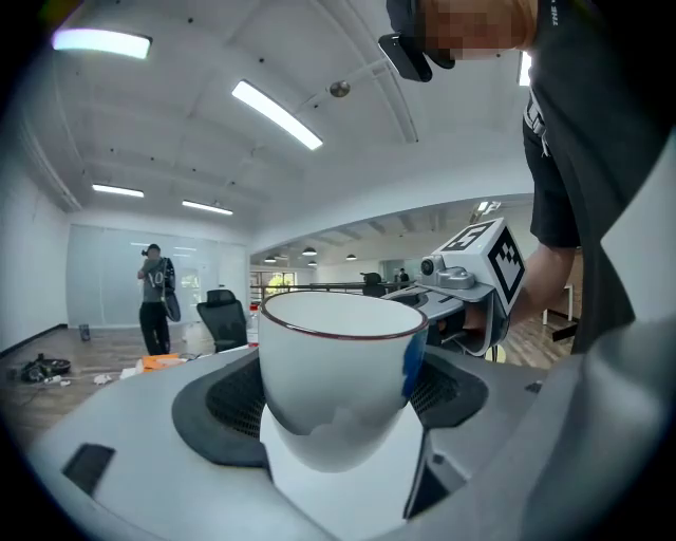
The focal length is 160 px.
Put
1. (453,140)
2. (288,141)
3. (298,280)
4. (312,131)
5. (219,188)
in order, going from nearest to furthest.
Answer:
(312,131) → (453,140) → (288,141) → (219,188) → (298,280)

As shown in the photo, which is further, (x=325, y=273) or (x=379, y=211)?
(x=325, y=273)

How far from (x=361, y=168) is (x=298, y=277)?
162.20 inches

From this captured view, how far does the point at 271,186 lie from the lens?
3916 mm

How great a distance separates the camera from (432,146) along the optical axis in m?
2.08

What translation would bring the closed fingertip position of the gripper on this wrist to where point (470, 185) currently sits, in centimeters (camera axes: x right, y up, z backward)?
(196.3, 130.6, -173.0)

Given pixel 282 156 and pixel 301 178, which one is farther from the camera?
pixel 301 178

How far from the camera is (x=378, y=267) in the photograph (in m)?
5.33

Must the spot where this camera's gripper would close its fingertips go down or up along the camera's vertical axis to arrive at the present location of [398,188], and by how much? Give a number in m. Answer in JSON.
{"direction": "up", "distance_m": 1.411}

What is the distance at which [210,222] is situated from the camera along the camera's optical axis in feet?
12.90

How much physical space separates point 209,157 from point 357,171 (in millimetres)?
3225

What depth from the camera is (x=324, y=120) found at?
208.8 centimetres

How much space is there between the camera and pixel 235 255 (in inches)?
179.99

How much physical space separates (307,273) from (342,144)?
13.880 ft

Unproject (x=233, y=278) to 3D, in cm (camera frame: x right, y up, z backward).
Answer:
(-336.7, -32.7, -450.1)

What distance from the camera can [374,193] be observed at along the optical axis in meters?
2.69

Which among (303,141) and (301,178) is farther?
(301,178)

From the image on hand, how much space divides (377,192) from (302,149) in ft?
5.82

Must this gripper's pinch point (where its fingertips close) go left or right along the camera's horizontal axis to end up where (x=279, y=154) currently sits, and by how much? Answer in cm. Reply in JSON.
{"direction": "left", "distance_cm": 128.4}

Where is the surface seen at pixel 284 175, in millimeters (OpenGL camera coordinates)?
(-1385, 2313, -3537)

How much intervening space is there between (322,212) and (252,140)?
2049mm

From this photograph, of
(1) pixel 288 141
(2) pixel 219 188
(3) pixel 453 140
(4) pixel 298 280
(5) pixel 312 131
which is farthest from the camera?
(4) pixel 298 280

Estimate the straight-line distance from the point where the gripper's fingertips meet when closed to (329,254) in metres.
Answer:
5.76

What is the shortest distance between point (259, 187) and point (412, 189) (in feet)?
12.76

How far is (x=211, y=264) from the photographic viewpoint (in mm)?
3960

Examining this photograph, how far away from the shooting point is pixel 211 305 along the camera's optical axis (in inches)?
53.11

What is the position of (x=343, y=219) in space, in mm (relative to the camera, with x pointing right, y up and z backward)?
(74, 964, -3044)
